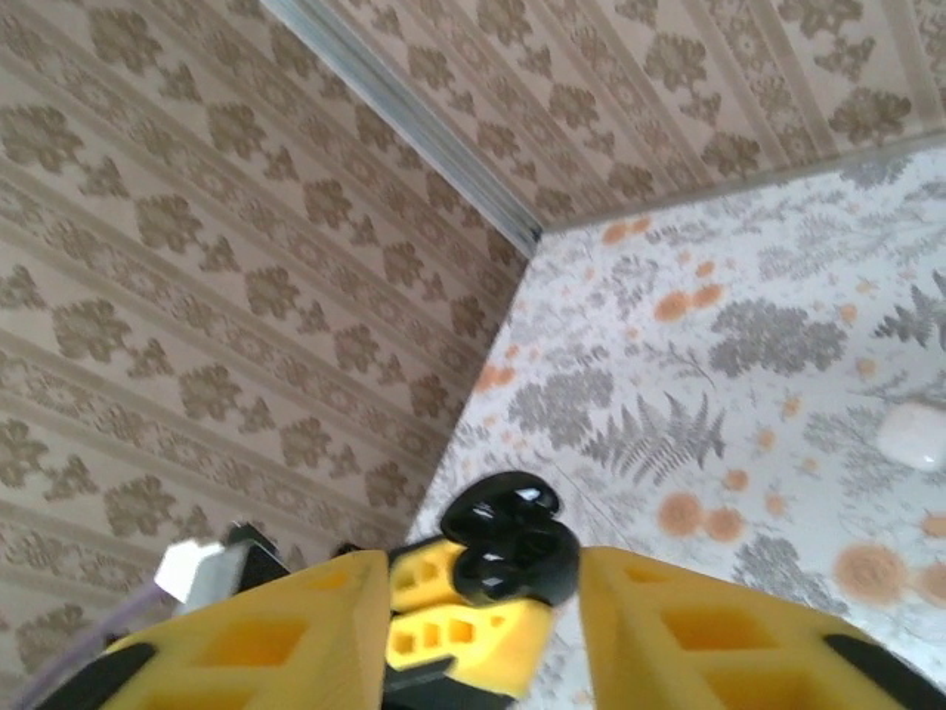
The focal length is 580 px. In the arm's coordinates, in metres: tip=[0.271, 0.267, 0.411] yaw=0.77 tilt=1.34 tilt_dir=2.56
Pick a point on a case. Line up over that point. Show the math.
Case: pixel (917, 437)
Spot straight below the gripper: below the picture
Gap right in the picture ≈ 0.073 m
Gap up in the picture ≈ 0.202 m
Picture right, in the arm's axes = (cos(yaw), sin(yaw)) = (cos(0.77), sin(0.77)) = (0.718, 0.696)
Picture up, in the arm's axes = (-sin(yaw), cos(yaw)) = (-0.696, 0.718)
Move = gap right · picture right + gap up · picture up = 0.073 · (0.718, 0.696) + 0.202 · (-0.696, 0.718) = (-0.088, 0.196) m
Goal = tip + move = (0.271, 0.267) + (-0.088, 0.196) = (0.183, 0.463) m
Length of the move = √((-0.088)² + 0.196²) = 0.215 m
Lined up already (within 0.02 m)? 0.215 ≥ 0.02, so no
